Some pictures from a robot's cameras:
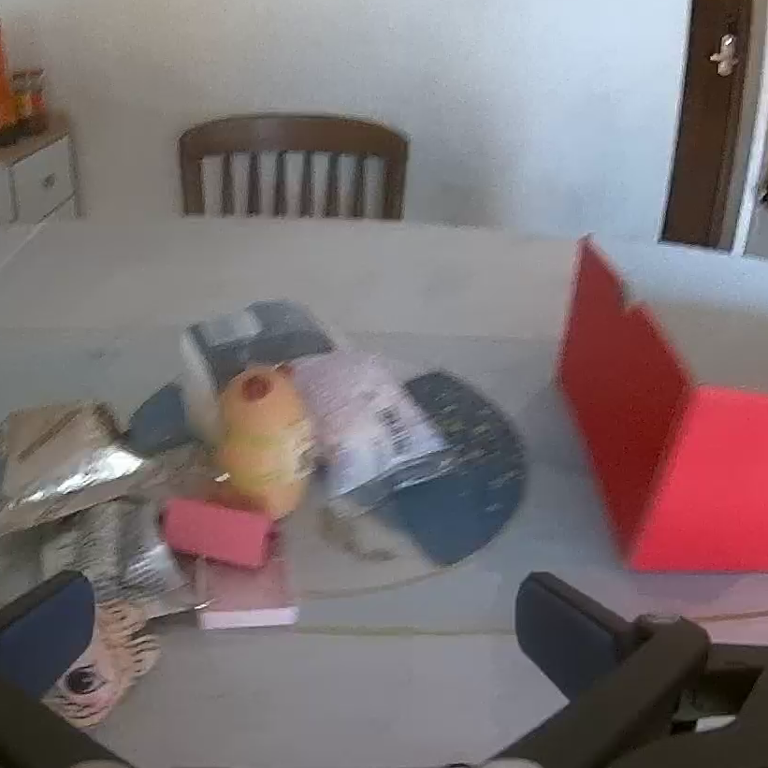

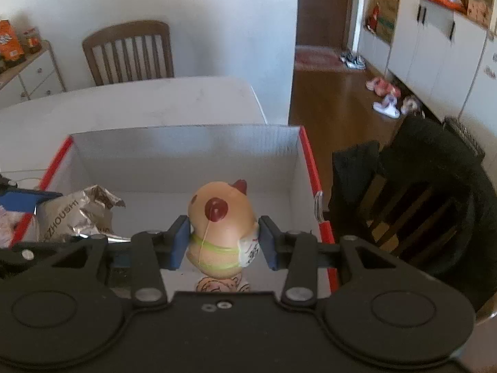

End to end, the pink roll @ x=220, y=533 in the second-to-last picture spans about 54 mm.
